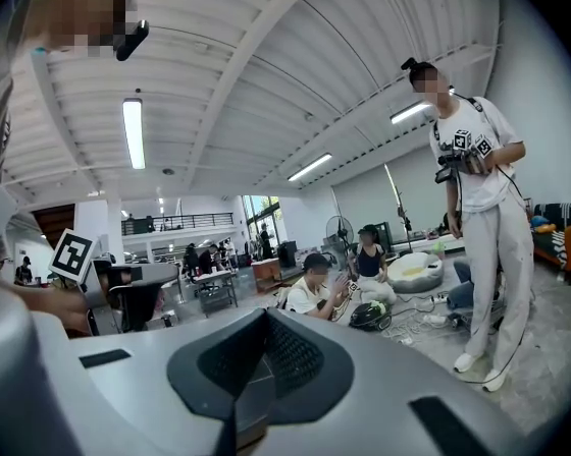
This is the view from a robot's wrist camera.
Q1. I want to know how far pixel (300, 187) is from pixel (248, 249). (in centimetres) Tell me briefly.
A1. About 267 cm, straight-line.

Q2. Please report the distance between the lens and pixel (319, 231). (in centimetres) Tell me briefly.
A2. Maybe 493 cm.

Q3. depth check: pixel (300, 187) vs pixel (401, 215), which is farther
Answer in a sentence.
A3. Pixel (300, 187), it's more distant.

